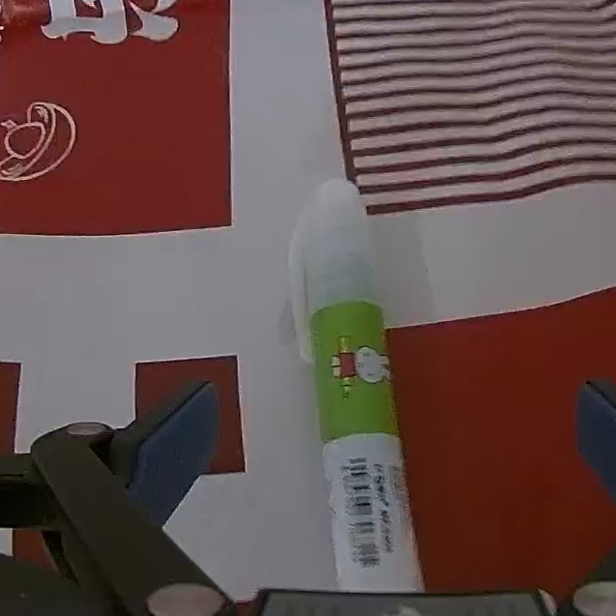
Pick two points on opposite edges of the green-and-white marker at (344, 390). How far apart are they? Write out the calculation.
Real span ≈ 1.9 cm
Edge pixels: (316, 395), (390, 383)
Span in the image = √((390 − 316)² + (395 − 383)²) = 75 px
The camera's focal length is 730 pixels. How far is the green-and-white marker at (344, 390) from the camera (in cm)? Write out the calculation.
Distance from the camera = focal length × real span ÷ span in the image = 730 × 1.9 ÷ 75 = 18.5 cm
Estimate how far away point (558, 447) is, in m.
0.179
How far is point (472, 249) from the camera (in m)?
0.216
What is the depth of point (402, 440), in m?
0.181
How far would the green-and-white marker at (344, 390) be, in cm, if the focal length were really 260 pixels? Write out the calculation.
Distance from the camera = focal length × real span ÷ span in the image = 260 × 1.9 ÷ 75 = 6.6 cm
